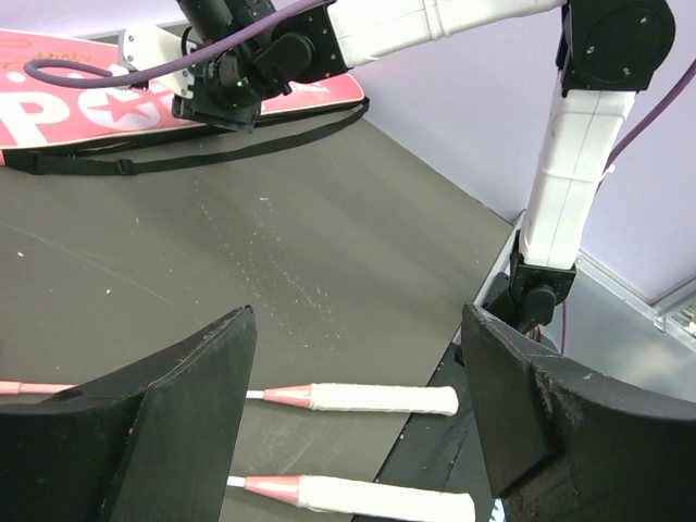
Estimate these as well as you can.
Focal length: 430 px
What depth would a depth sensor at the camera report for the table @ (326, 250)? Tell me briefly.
56.1 centimeters from the camera.

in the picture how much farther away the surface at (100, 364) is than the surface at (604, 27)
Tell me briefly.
Close to 5.9 centimeters.

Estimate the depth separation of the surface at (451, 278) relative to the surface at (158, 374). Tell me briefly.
53.1 centimeters, approximately.

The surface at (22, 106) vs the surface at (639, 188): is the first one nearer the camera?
Yes.

